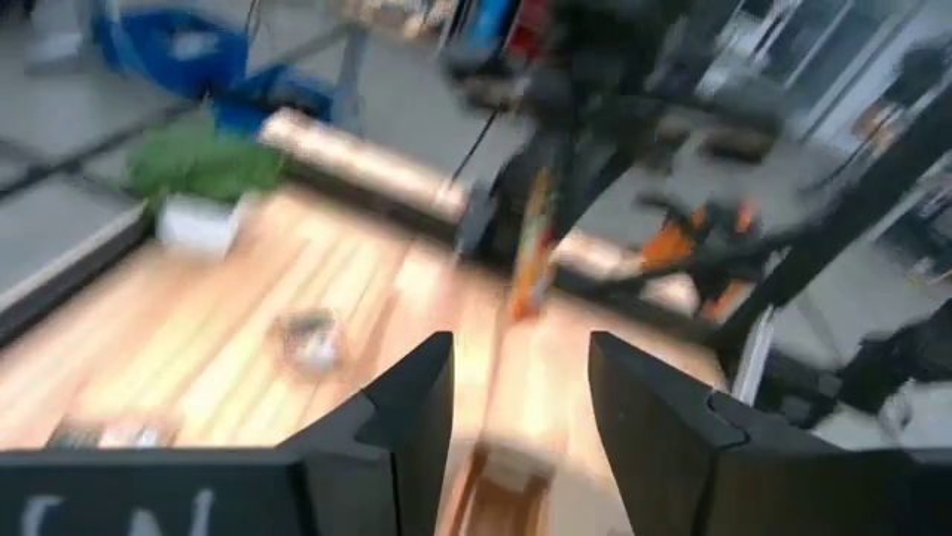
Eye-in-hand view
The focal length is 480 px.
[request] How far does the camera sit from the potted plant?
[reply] Maybe 17.2 inches.
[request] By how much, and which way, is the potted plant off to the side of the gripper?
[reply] Looks like 10.5 inches to the left.
